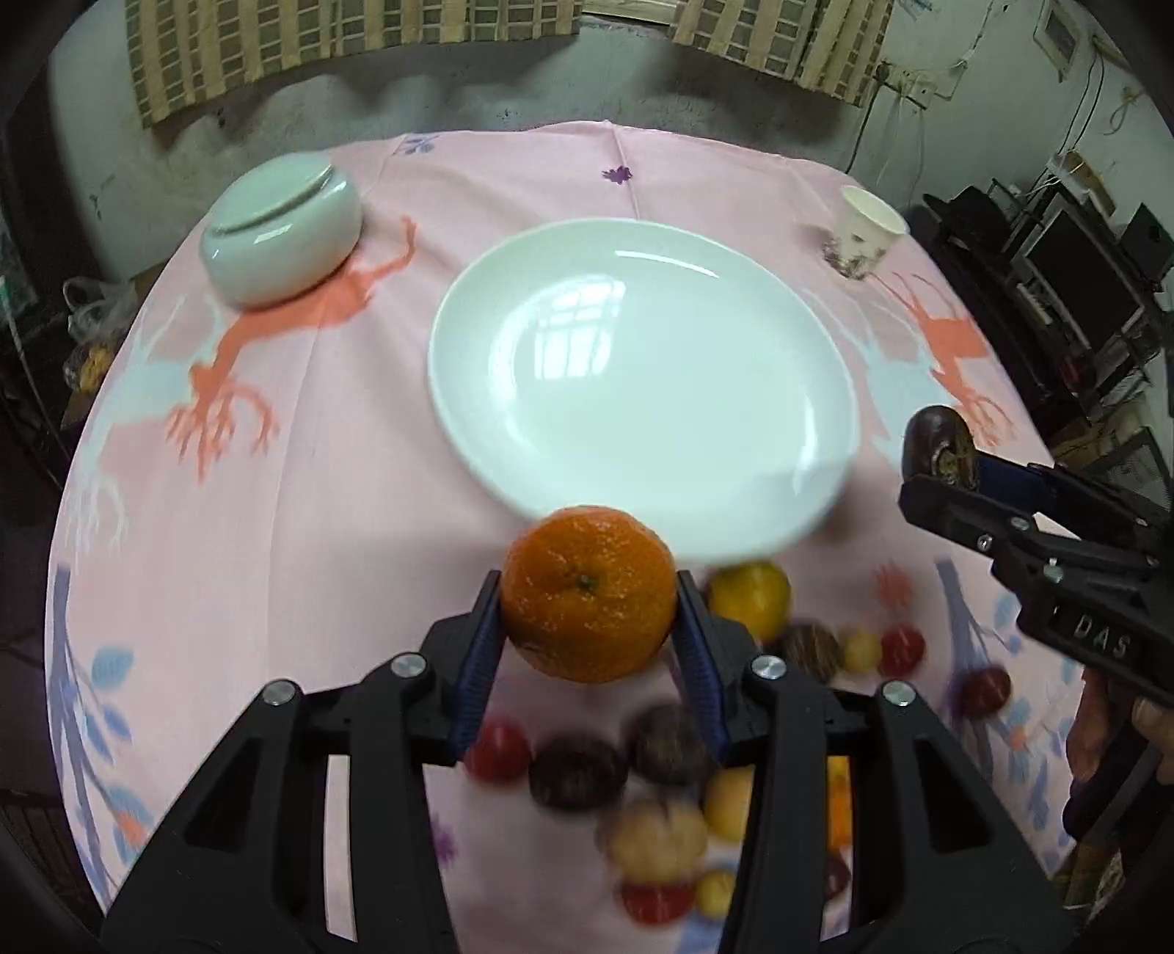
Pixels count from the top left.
In image coordinates where x increases rightward, what sign, negative or positive, does the horizontal displacement from the white jar to the orange located at (588, 581) have? -> positive
If this photo were flipped horizontally, which side of the orange located at (588, 581) would the white jar appear on, right or left? -> right
After exchanging the positions of the orange located at (588, 581) and the white jar, would the camera see the white jar as the nearer of the two? -> yes
